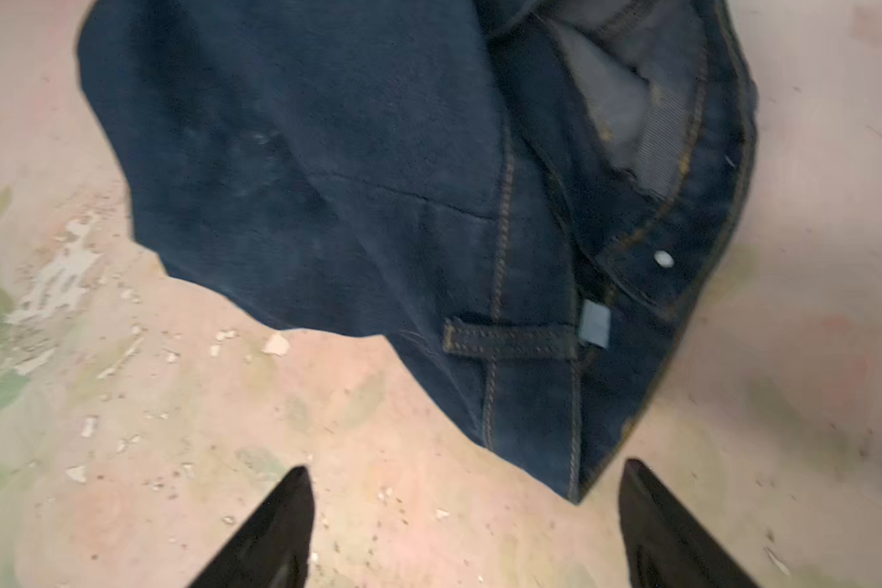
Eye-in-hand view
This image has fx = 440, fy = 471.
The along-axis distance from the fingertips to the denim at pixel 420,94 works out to 12.7 centimeters.
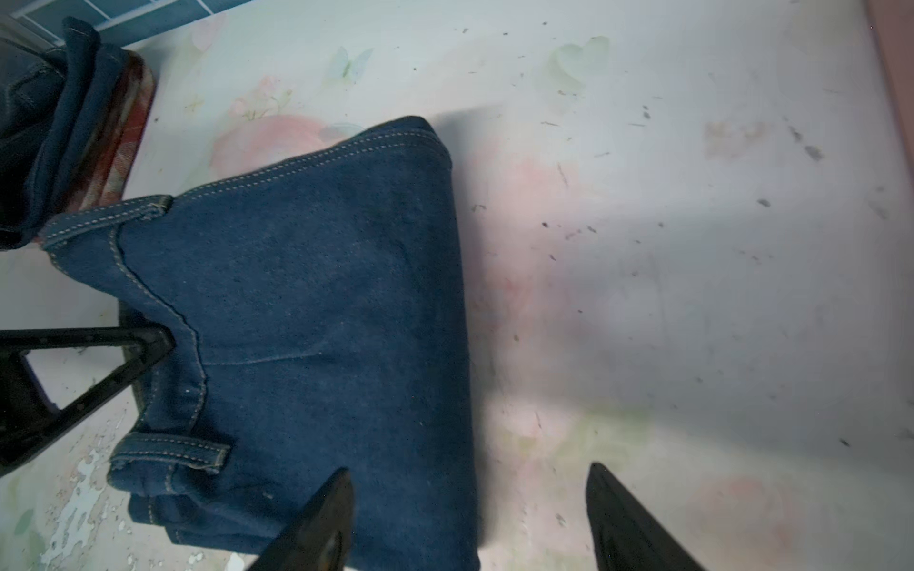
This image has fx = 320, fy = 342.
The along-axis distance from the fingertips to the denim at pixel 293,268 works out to 10.1 centimeters.
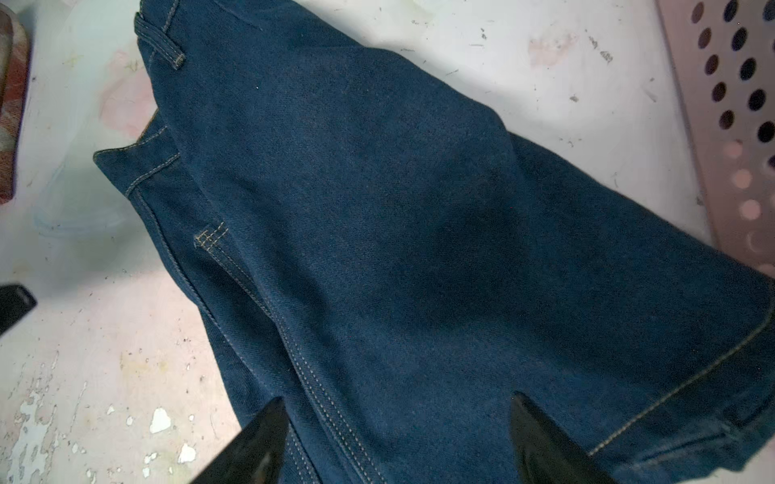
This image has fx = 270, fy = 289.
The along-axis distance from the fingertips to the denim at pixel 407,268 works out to 8.2 centimeters.
